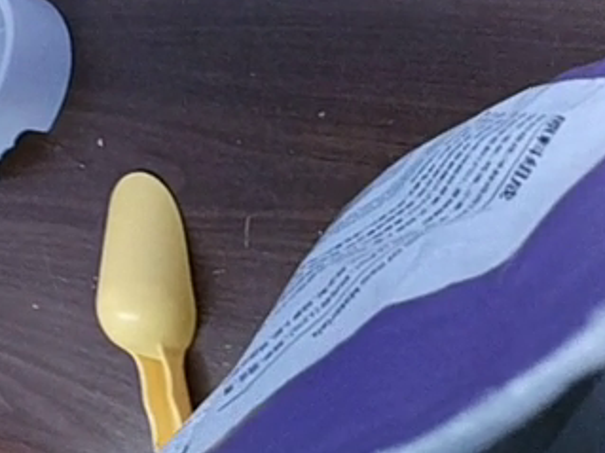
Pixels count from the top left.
Question: Estimate the true distance between pixel 154,67 and pixel 10,344. Use centimetres. Tell me briefly.
Answer: Around 22.7 centimeters.

Question: How far would I have to move to get from pixel 338,112 to pixel 365,173 in a straight line, in centimetres? Tell me briefly.
Answer: roughly 4.1 centimeters

Question: Of the two, pixel 10,344 and pixel 338,112, which is closest to the camera? Tell me briefly.
Answer: The nearer one is pixel 338,112.

Question: what's the real distance pixel 139,63 to pixel 46,366
Use centimetres. Tell me briefly.
Answer: Around 22.3 centimeters.

Question: Are the camera and pixel 365,173 more than 24 centimeters apart? Return a boolean.
Answer: True

Question: Report the depth value at pixel 154,67. Use centimetres. Tell me briefly.
Answer: Roughly 42.6 centimeters from the viewpoint.

Question: What is the depth value of pixel 46,366, in centimetres? Tell me briefly.
Answer: The camera is 42.5 centimeters from pixel 46,366.

